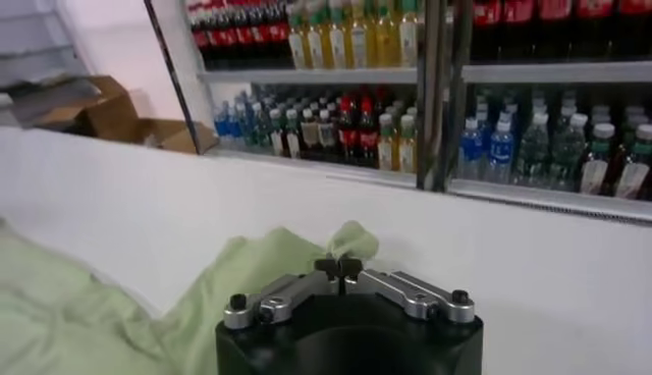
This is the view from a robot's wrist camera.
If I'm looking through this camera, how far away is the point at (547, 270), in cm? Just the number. 21.8
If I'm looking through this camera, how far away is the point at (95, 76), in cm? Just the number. 260.9
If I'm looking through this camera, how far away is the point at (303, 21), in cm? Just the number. 103.5
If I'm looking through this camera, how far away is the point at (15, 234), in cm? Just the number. 34.8
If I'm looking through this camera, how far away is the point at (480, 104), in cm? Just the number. 101.6
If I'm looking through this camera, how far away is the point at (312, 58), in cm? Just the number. 106.0
